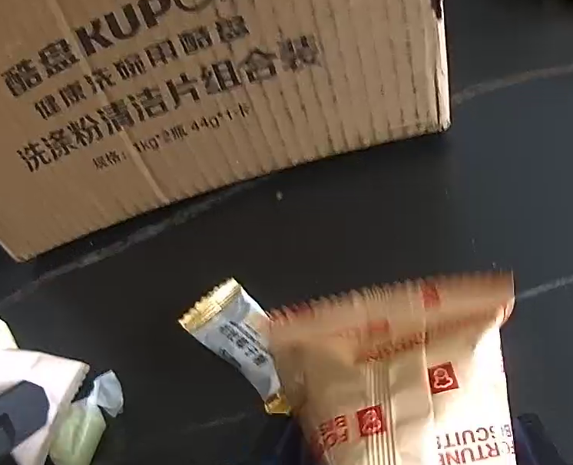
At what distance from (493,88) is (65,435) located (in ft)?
0.79

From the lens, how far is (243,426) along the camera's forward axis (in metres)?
0.14

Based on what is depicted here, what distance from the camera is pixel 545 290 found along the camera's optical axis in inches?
5.38

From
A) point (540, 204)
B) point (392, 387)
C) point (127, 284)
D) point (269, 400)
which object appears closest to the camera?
point (392, 387)

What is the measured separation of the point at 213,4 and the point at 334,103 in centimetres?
6.2

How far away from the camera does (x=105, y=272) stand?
212 mm

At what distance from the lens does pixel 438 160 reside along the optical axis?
190 millimetres

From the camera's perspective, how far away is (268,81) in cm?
17.3

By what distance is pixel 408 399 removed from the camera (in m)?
0.09

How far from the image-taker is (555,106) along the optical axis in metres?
0.19

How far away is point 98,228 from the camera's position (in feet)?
0.73

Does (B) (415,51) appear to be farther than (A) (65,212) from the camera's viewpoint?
No

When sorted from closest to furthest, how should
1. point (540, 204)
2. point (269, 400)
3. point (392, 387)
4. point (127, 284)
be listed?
point (392, 387) < point (269, 400) < point (540, 204) < point (127, 284)

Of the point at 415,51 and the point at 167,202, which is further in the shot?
the point at 167,202

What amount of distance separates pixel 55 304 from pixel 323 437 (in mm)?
170

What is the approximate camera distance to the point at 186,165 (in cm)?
19.9

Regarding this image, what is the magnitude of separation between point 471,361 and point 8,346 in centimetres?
18.9

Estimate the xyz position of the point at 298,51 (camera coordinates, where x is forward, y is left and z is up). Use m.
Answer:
(0.164, -0.002, 0.066)

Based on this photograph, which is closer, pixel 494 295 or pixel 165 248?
pixel 494 295

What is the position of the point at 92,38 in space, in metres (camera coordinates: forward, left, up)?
(0.153, 0.074, 0.071)

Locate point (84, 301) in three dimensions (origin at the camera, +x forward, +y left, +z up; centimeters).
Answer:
(20.5, 9.5, -2.8)

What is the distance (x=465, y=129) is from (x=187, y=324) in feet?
0.47
